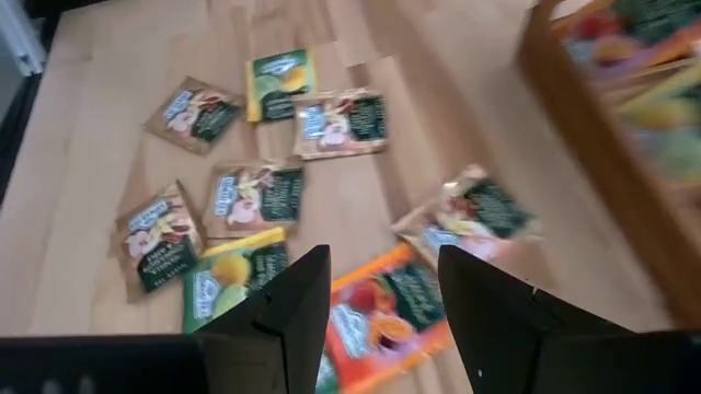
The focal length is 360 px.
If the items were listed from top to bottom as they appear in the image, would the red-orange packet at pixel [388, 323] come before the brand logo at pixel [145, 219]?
no
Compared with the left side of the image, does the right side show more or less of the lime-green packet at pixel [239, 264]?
less
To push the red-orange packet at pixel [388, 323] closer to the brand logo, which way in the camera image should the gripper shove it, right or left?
left
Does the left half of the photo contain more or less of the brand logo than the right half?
more
